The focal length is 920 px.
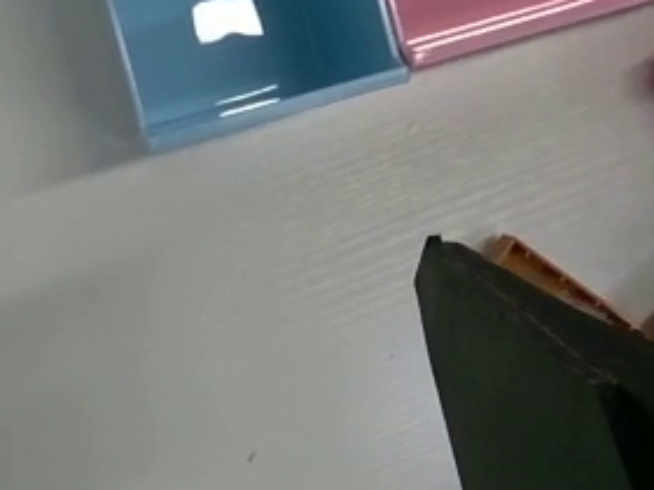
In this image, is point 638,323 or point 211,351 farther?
point 638,323

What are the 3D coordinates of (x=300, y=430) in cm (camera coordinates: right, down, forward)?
(-1.0, 6.4, 33.0)

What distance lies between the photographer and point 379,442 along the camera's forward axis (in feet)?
1.11

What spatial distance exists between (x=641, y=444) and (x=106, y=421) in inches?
9.95

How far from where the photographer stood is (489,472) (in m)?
0.12

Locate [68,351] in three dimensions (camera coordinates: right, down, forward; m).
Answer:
(-0.087, 0.036, 0.306)

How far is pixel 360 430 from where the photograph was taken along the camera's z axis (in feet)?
1.10

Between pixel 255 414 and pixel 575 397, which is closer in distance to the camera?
pixel 575 397

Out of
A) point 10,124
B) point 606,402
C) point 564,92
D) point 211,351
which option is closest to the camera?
point 606,402

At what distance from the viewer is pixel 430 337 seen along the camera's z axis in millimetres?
151

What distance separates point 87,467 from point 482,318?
0.733 feet

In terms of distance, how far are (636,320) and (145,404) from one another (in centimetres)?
18.2

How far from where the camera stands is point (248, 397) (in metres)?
0.32

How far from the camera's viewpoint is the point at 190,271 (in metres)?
0.31

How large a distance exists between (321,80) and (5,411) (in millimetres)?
155

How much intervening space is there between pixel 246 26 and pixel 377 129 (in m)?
0.06

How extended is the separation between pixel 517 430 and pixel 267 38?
0.722ft

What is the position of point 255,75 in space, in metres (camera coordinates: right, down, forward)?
(-0.025, -0.058, 0.310)

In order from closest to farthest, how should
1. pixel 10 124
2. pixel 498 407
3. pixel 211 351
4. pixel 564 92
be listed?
pixel 498 407 → pixel 10 124 → pixel 211 351 → pixel 564 92

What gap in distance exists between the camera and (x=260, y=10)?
30.7 cm

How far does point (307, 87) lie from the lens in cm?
31.4

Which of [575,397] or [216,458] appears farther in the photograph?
[216,458]

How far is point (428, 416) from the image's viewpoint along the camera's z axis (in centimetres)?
34.2
